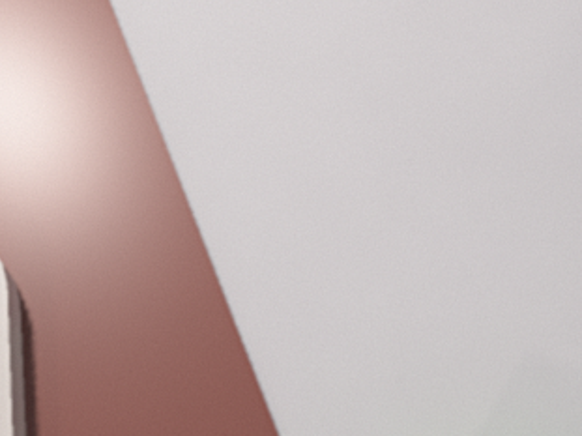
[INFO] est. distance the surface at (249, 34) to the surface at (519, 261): 129 millimeters
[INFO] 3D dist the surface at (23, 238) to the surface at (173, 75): 78 millimeters
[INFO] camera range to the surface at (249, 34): 301 millimeters
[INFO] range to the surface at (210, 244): 258 millimeters
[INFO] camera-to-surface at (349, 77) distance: 290 millimeters
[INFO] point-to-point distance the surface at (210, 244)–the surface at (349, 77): 81 millimeters
